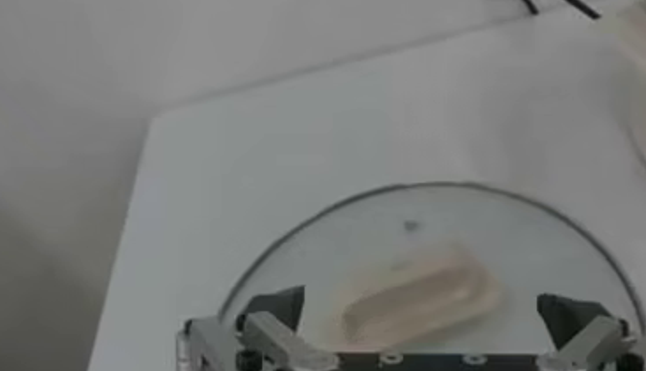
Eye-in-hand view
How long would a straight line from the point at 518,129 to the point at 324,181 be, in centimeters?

17.7 centimeters.

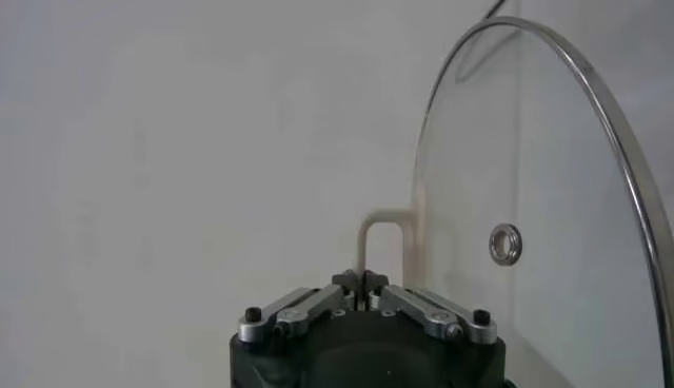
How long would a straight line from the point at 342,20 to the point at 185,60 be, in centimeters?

27.0 centimeters.

